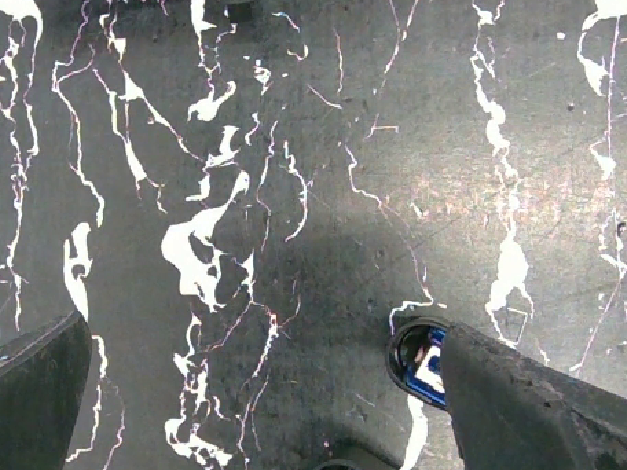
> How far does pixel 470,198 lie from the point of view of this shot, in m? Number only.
0.23
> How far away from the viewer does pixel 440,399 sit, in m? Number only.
0.21
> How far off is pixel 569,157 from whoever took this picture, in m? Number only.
0.23
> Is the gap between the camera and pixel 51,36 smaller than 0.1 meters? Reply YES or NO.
NO.
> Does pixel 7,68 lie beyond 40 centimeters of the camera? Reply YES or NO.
NO.
